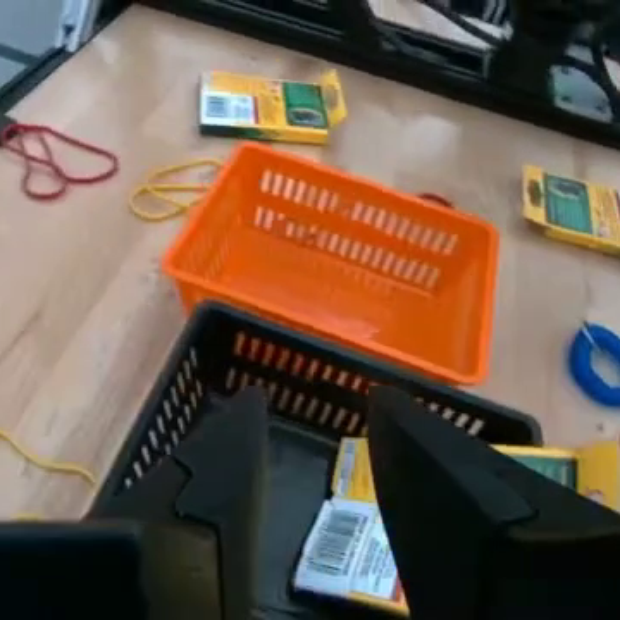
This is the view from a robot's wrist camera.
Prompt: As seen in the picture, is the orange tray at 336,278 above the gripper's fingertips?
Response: Yes.

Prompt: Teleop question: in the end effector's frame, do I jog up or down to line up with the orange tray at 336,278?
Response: Down.

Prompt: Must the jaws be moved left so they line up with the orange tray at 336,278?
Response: No.

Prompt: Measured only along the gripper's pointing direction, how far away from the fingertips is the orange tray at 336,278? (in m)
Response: Roughly 0.231 m.

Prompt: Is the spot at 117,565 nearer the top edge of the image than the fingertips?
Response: No.

